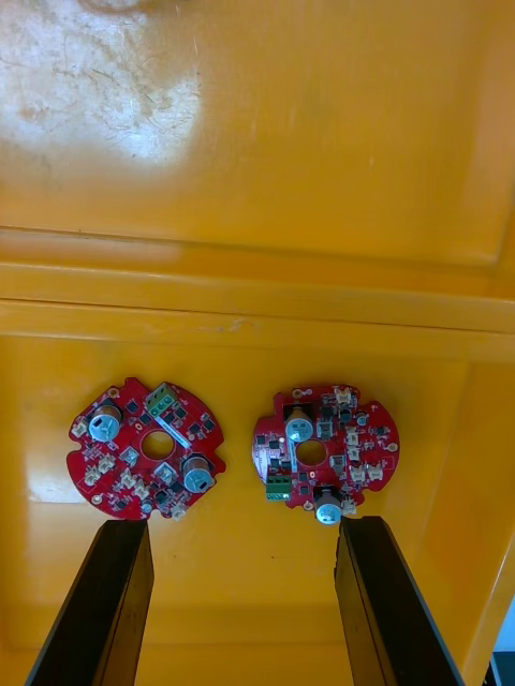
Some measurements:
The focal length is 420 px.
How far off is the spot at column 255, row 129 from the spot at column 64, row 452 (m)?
0.218m
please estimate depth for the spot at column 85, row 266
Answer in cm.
16.7cm
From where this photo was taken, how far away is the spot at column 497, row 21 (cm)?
20.3cm
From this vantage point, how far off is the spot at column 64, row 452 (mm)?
260mm
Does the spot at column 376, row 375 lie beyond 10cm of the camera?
yes
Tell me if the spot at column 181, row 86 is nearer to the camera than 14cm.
no
